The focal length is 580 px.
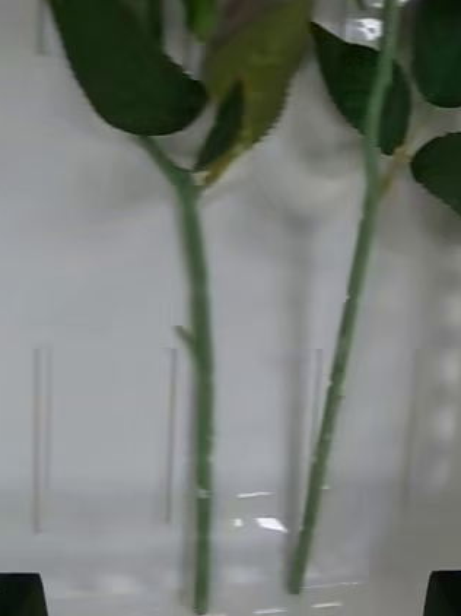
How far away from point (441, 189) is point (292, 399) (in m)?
0.099

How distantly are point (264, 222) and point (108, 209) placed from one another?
0.194 feet

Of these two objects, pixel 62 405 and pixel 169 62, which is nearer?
pixel 169 62

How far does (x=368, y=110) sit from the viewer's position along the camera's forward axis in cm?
19.0

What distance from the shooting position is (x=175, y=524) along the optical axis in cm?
23.2

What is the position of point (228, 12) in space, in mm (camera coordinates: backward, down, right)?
(-209, -109, -1)

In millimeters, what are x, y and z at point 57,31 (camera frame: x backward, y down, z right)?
(-186, -91, -57)

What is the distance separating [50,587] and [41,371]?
8.8 cm

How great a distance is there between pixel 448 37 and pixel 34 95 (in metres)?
0.151

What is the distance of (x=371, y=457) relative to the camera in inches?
9.83

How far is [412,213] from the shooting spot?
9.35 inches

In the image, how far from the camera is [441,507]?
10.22 inches

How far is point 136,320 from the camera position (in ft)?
0.712

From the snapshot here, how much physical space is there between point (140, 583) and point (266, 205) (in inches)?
6.30

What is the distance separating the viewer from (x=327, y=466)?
244mm

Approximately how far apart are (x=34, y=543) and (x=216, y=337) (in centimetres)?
10.6

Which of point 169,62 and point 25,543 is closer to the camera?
point 169,62

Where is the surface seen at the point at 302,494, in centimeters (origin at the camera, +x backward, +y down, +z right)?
(-24.3, 7.9, 3.0)

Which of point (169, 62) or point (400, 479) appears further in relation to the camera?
point (400, 479)

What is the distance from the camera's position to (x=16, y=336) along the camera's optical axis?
0.682ft

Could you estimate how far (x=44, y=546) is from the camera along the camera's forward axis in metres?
0.221
